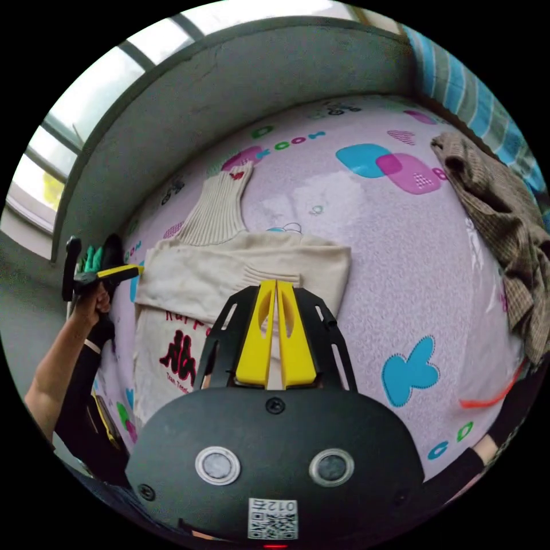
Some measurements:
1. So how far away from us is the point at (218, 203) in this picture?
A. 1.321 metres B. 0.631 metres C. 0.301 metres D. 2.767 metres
C. 0.301 metres
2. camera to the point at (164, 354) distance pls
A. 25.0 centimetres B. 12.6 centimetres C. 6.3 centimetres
A. 25.0 centimetres
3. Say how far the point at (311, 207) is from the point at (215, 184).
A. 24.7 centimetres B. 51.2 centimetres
A. 24.7 centimetres
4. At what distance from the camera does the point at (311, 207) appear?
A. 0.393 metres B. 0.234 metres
B. 0.234 metres
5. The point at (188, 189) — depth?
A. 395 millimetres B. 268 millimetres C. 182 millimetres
A. 395 millimetres
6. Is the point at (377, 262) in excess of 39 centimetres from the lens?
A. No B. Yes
A. No
